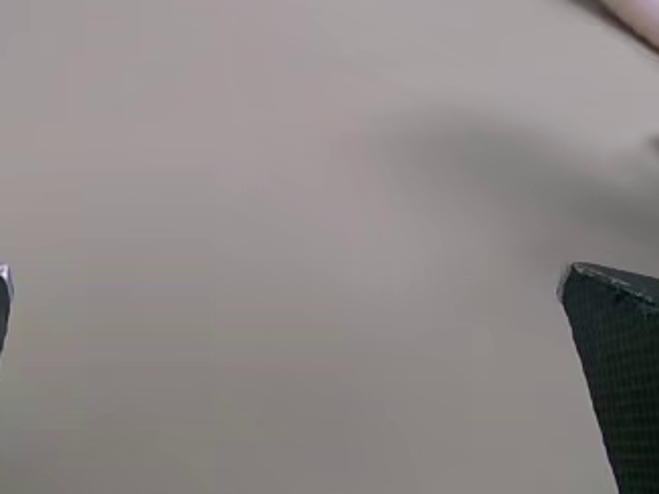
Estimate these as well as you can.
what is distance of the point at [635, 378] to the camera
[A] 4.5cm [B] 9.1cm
[B] 9.1cm
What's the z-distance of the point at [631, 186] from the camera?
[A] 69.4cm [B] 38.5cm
[B] 38.5cm
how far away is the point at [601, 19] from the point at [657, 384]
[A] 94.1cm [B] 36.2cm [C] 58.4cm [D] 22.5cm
[C] 58.4cm
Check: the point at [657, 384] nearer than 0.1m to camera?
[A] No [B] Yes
[B] Yes
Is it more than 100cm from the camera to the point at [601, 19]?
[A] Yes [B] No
[B] No
